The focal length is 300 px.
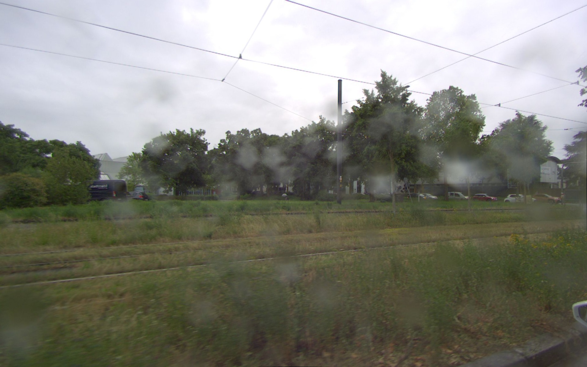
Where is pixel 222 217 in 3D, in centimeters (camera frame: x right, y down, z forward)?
(-284, 117, 1169)

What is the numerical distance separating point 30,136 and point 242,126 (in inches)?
1353

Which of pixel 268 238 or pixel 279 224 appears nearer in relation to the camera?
pixel 268 238

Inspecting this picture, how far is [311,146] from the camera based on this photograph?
4151cm

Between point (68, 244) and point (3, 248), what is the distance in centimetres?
132

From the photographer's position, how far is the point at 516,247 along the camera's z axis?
5552 millimetres

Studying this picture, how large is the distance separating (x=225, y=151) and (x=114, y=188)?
13.9 m

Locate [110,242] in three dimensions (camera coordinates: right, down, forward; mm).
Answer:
(-5273, 1564, 8559)

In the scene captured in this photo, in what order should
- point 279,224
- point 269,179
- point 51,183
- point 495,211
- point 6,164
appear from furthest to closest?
point 269,179, point 6,164, point 51,183, point 495,211, point 279,224

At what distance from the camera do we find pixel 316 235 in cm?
976

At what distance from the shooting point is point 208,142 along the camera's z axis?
43222mm

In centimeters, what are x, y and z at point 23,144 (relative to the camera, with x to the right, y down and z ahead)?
(-3919, -565, 4331)

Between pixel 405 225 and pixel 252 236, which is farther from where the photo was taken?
pixel 405 225

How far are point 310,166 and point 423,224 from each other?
25398 millimetres

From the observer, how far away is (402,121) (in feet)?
50.6

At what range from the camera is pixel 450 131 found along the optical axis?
17.8 metres

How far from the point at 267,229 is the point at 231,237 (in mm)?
2192

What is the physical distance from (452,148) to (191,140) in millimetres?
32566

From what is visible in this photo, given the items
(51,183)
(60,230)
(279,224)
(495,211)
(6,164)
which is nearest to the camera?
(60,230)

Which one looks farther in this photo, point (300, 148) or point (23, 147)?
point (23, 147)

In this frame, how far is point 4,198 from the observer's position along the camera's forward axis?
1727 cm

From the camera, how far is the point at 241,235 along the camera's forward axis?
32.9 feet

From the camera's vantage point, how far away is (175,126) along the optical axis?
42752mm
